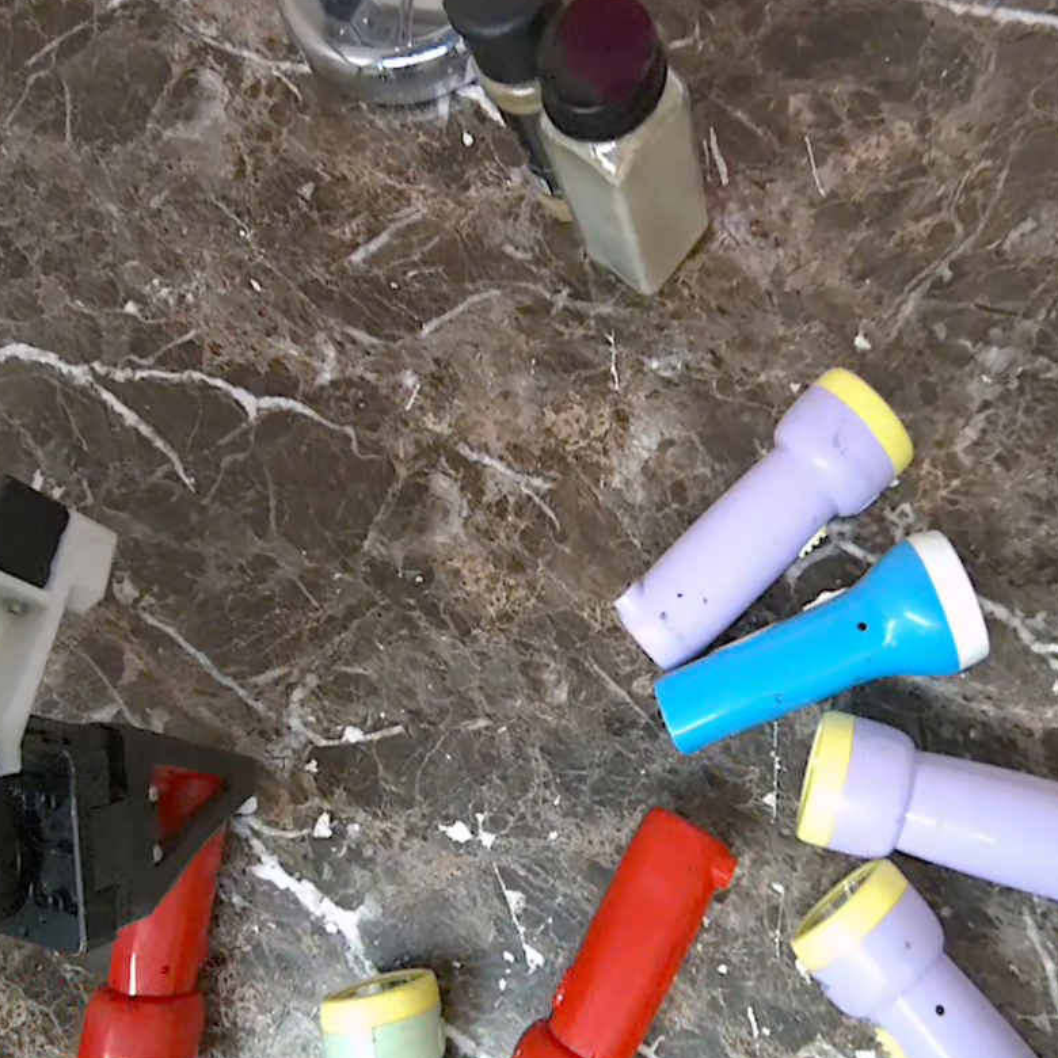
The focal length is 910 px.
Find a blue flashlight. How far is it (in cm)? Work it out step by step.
Position in the image: (909, 621)
Edge pixels: (676, 744), (970, 586)
Size in the image = √((970 - 676)² + (744 - 586)²) = 334 px
Real size ≈ 11.3 cm
Depth = focal length · real size / size in the image = 910 · 11.3 / 334 = 30.8 cm
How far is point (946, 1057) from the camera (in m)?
0.298
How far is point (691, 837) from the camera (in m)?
0.331
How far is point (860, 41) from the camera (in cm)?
39.0
